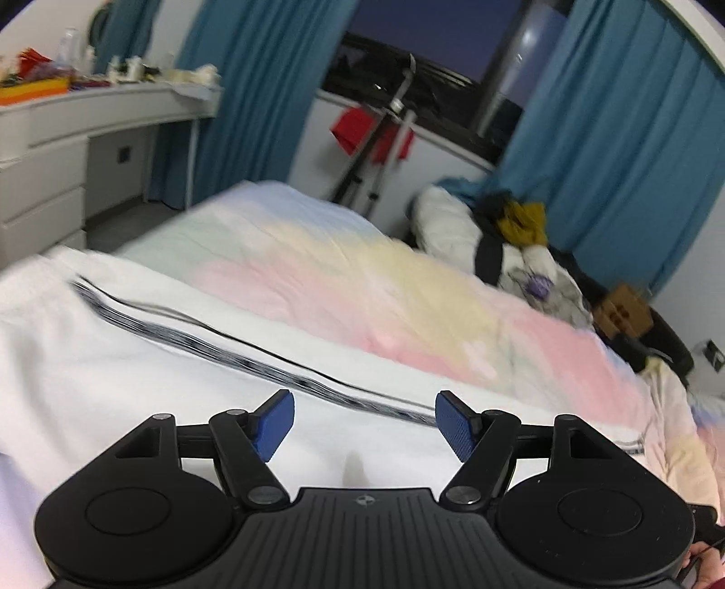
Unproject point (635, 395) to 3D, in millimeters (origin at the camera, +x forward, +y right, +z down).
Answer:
(647, 698, 213)

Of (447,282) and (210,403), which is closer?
(210,403)

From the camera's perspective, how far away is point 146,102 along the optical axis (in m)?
0.90

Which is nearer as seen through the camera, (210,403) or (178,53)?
(210,403)

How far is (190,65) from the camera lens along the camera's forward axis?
4.339 ft

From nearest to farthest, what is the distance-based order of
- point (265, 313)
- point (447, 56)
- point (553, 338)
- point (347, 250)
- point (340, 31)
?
point (265, 313), point (347, 250), point (553, 338), point (340, 31), point (447, 56)

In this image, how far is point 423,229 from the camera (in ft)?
4.01

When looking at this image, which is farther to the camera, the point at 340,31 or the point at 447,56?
the point at 447,56

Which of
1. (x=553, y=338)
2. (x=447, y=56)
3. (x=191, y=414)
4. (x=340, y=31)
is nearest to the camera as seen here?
(x=191, y=414)

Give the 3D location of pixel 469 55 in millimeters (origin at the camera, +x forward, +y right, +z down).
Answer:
(1358, 555, -1395)

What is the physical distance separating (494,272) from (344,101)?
44.62 inches

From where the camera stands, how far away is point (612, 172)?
53.16 inches

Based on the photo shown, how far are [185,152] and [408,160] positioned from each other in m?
1.24

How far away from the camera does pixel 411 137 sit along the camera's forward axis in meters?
1.48

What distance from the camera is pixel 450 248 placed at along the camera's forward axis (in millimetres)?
1177

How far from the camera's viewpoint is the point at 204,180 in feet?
5.38

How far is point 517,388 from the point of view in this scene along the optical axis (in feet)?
1.75

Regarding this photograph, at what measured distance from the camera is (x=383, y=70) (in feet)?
4.93

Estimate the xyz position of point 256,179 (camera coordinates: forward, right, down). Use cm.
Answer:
(165.5, -59.6, -72.8)

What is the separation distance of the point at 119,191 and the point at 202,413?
6.263 ft

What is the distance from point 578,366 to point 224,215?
0.79 m

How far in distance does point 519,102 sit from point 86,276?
196.0 centimetres

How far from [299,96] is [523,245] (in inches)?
49.98
